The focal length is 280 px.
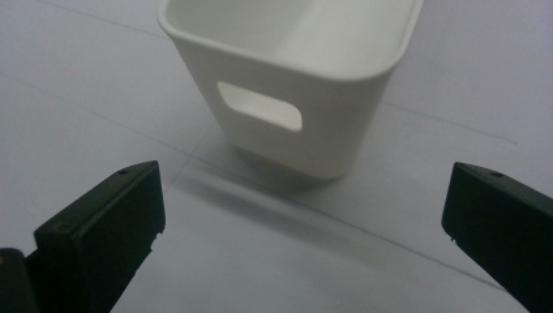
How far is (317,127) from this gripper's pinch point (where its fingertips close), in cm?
2.2

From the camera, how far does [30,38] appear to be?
0.274m

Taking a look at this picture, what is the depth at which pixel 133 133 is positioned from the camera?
20.9 cm

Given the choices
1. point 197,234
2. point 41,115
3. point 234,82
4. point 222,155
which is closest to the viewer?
point 234,82

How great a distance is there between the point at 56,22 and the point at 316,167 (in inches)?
12.08

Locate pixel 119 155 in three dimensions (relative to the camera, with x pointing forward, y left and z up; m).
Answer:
(0.201, 0.111, 0.000)

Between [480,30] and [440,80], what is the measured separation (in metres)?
0.067

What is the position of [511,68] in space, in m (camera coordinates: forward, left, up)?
(0.208, -0.175, 0.065)

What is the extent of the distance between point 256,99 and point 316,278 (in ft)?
0.418

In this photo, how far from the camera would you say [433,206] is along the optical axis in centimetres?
16.5

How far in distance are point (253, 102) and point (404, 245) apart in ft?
0.446

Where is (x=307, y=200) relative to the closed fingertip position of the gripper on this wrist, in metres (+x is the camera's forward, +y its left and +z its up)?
(0.061, -0.010, -0.020)

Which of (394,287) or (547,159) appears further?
(547,159)

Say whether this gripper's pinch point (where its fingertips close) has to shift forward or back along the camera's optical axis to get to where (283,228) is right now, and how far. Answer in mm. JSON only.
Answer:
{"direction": "forward", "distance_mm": 54}

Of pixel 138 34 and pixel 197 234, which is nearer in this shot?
pixel 197 234

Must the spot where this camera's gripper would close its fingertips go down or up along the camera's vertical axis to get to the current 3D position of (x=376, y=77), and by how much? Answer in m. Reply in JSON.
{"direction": "up", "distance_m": 0.031}

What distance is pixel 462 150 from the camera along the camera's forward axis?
180 mm

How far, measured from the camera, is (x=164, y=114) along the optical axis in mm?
215

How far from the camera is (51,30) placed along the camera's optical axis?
0.277m

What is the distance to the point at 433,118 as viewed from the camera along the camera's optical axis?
19.3 cm

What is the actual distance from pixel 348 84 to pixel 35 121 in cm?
25.0

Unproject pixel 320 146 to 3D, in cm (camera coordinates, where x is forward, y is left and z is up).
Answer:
(13.5, -2.1, 0.4)

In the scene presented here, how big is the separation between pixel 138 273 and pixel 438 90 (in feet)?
0.759

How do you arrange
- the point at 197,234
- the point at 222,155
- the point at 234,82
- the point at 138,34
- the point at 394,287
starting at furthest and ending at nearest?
the point at 138,34
the point at 222,155
the point at 197,234
the point at 394,287
the point at 234,82

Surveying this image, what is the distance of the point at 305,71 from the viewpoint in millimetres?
92

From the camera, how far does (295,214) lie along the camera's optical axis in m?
0.170

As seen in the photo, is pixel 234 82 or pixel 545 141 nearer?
pixel 234 82
